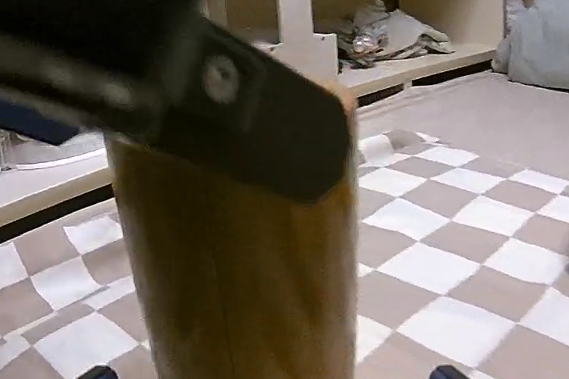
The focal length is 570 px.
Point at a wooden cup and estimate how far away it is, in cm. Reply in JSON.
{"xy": [247, 277], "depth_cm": 14.3}
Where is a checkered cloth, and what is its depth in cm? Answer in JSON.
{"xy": [470, 280], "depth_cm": 27.7}
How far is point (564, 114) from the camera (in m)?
0.739
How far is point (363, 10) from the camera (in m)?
0.879
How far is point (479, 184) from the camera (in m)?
0.377
